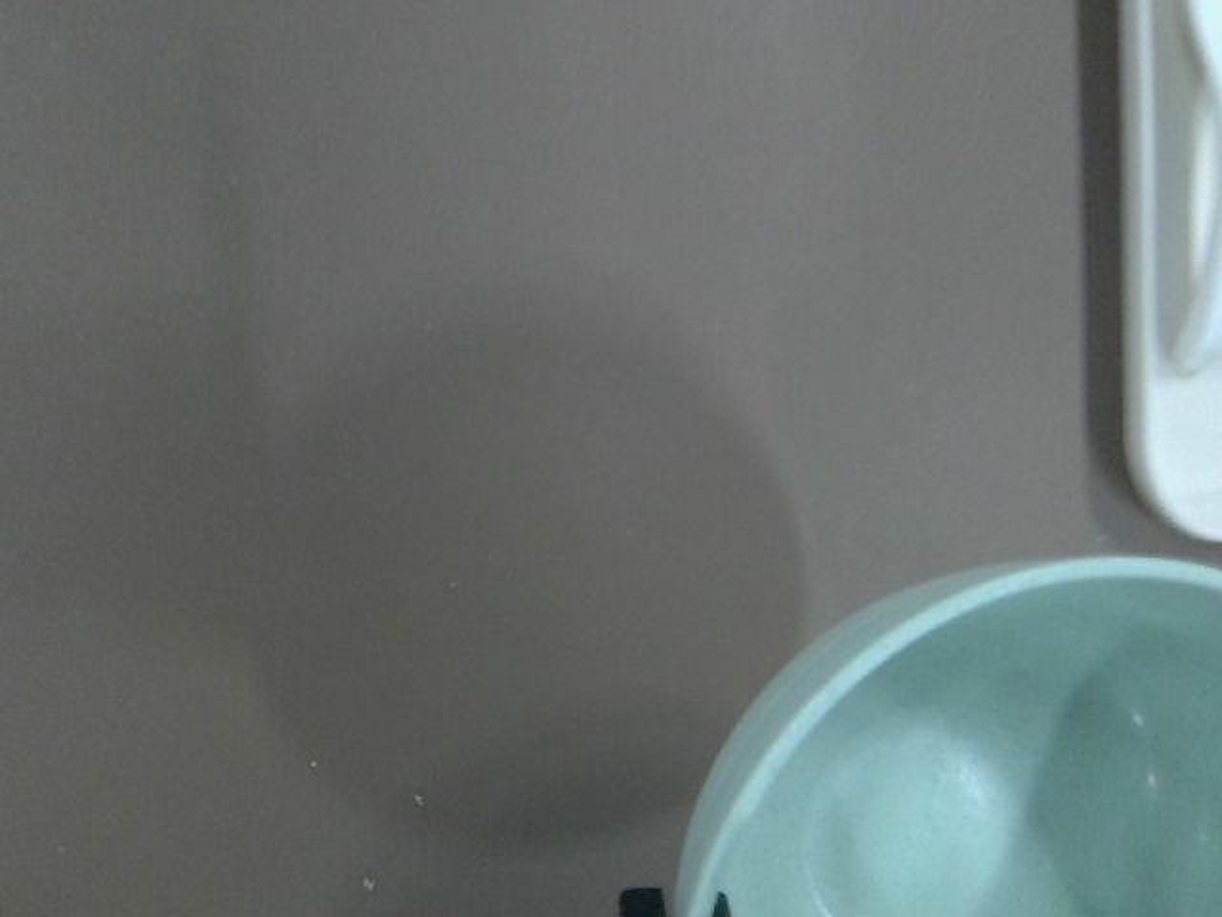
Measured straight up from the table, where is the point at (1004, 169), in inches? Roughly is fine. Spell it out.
Zero inches
